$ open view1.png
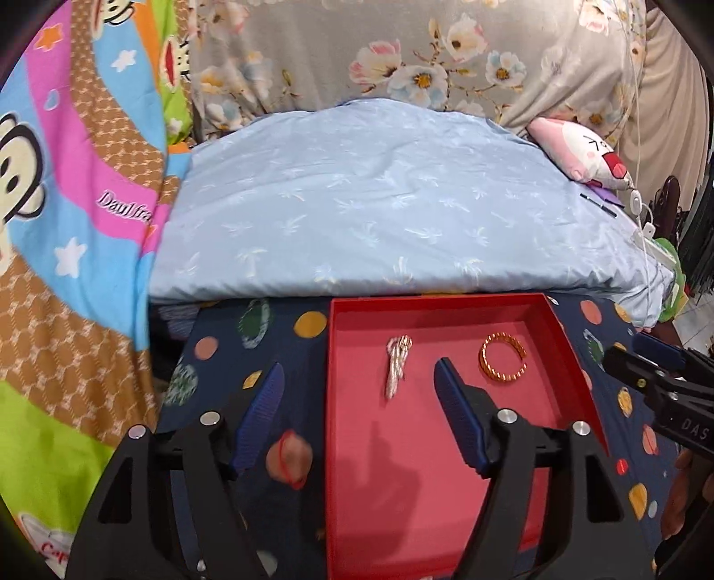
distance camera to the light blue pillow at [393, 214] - 0.38 m
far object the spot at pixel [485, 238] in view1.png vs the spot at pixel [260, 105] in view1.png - the spot at pixel [260, 105] in view1.png
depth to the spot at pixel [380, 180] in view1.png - 0.46 m
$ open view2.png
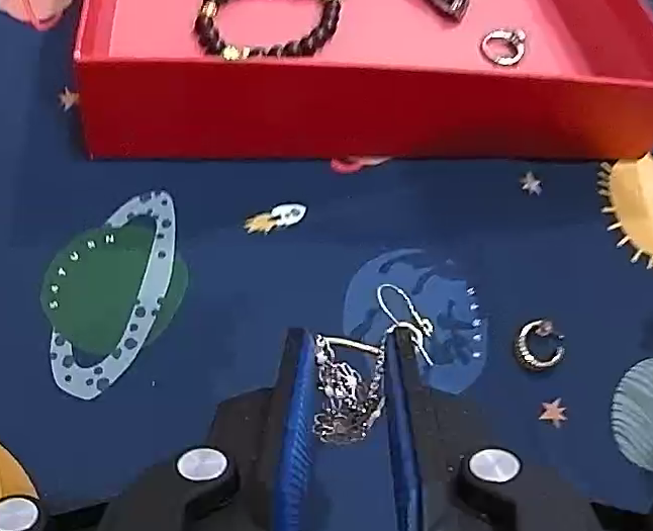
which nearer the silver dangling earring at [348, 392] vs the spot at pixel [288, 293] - the silver dangling earring at [348, 392]
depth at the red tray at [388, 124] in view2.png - 0.21 m
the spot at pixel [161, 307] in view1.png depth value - 0.30 m
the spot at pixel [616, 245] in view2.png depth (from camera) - 0.24 m
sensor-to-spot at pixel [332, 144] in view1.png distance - 0.61 m
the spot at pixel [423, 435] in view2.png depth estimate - 0.09 m
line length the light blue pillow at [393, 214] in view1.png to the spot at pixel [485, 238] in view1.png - 0.14 m
